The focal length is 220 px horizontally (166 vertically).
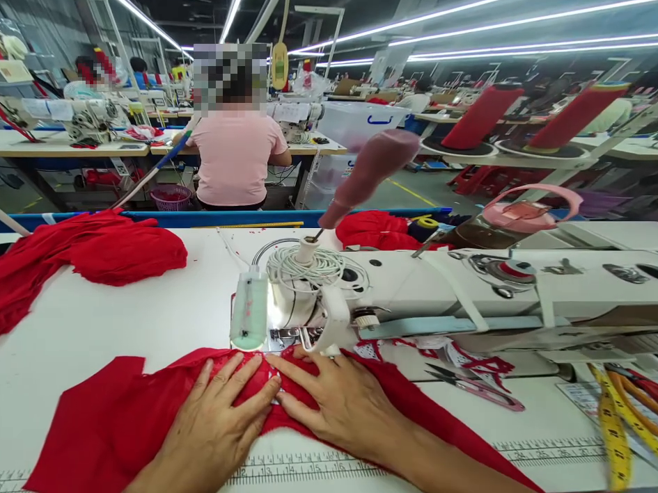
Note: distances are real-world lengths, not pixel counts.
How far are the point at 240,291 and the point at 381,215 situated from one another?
0.439 m

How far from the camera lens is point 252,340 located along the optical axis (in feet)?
0.474

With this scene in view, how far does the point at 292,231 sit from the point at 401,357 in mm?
383

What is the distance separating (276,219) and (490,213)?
1.518ft

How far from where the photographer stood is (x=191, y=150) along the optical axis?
0.854 meters

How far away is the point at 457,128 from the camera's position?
46.6cm

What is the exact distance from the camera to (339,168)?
5.440 feet

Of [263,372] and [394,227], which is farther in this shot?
[394,227]

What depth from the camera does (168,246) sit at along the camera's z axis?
0.338 m

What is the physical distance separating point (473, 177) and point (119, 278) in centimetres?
364.4

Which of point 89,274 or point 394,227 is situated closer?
point 89,274

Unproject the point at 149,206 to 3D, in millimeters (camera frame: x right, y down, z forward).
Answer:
(-1359, -426, 1380)

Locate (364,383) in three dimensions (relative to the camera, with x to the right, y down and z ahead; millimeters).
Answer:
(36, 207, 279)

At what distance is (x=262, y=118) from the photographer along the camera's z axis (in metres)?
0.811

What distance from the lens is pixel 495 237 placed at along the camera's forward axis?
2.047 feet

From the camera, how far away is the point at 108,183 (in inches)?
46.23

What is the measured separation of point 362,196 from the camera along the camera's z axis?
0.397ft

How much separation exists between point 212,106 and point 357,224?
1.380 m

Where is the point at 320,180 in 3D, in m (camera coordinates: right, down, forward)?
(-0.067, -0.651, 1.725)

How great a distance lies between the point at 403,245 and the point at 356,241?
3.15 inches
